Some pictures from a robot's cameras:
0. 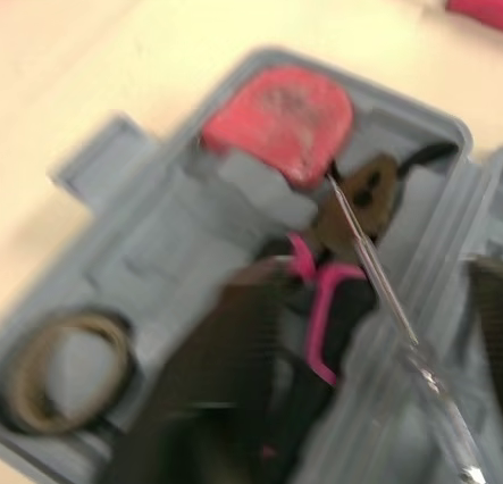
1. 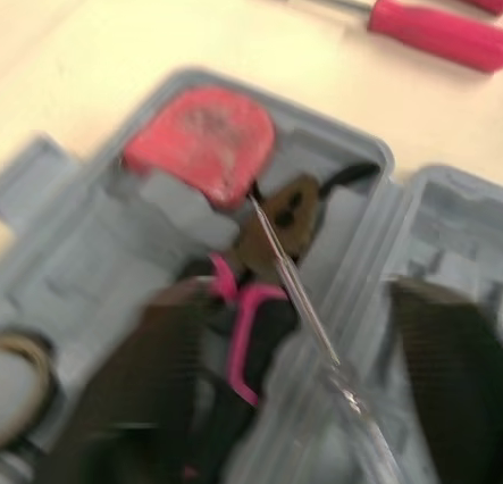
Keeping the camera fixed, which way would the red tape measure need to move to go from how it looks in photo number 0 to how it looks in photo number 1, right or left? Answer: Left
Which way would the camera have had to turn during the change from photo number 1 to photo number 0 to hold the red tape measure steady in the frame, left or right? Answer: Right
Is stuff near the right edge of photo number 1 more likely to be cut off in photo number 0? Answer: Yes
